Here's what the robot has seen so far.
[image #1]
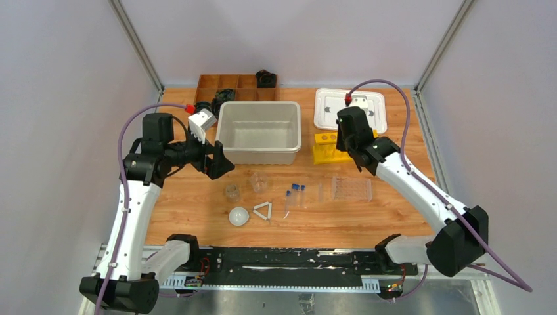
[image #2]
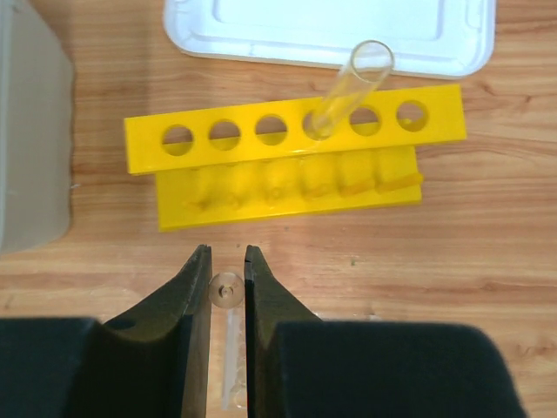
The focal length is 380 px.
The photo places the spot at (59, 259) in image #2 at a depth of 32.1 centimetres.
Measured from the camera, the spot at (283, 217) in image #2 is 33.9 centimetres away.
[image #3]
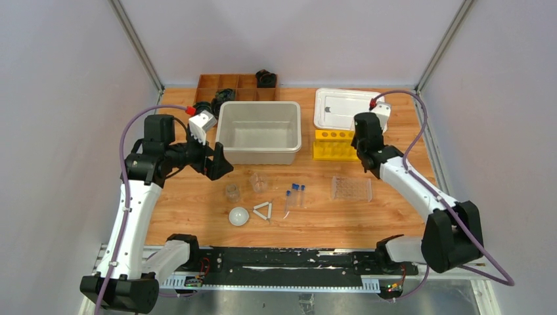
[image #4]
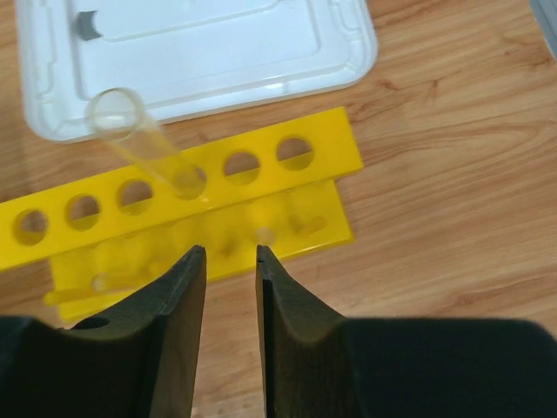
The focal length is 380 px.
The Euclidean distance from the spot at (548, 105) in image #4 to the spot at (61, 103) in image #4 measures 40.5 centimetres.
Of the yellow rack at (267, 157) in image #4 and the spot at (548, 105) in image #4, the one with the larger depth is the spot at (548, 105) in image #4.
